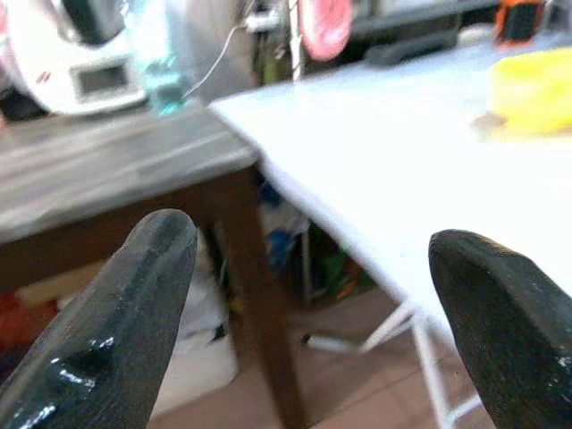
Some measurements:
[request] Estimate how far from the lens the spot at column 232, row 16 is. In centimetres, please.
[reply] Roughly 83.7 cm.
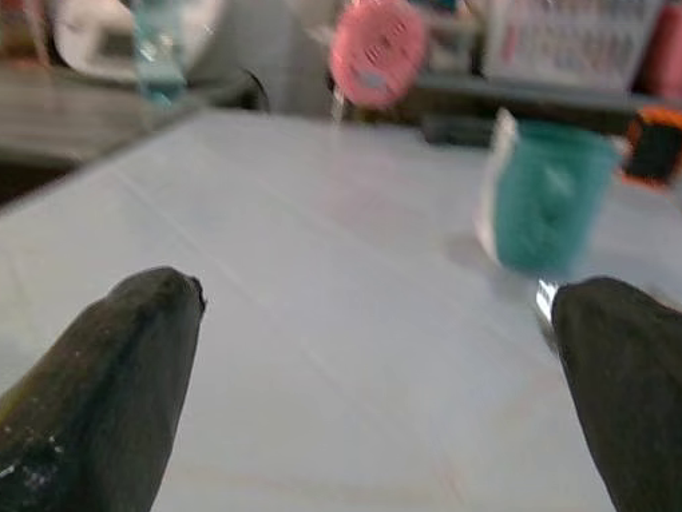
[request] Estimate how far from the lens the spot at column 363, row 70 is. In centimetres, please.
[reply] Roughly 75.4 cm.
